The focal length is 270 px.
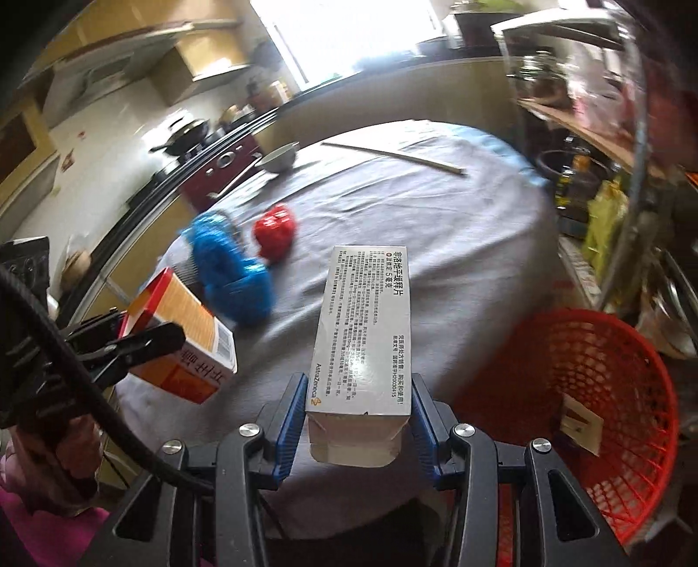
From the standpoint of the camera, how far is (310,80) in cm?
169.4

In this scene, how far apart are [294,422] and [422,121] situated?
0.69 meters

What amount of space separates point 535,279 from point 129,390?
0.54 meters

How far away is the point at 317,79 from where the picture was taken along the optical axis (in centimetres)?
168.3

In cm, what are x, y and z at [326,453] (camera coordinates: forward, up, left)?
(10.9, -8.0, 1.1)

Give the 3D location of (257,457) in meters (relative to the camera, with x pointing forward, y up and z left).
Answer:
(0.066, -0.052, 0.028)

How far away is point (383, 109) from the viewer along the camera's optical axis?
129.8 centimetres

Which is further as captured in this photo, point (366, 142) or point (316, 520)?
point (366, 142)

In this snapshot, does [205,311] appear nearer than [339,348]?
No

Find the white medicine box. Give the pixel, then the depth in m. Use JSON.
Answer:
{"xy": [364, 336], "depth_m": 0.120}

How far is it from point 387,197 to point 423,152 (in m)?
0.15

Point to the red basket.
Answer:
[612, 393]

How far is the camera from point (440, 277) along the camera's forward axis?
0.682 ft

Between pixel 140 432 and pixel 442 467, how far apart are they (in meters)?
0.36

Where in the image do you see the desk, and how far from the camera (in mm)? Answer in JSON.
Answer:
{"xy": [458, 244], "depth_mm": 227}

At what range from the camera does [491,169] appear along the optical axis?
281mm

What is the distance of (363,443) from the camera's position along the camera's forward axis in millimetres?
108

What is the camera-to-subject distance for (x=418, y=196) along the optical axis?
31.8cm

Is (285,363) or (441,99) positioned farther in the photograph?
(441,99)

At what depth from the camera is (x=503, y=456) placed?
6.2cm
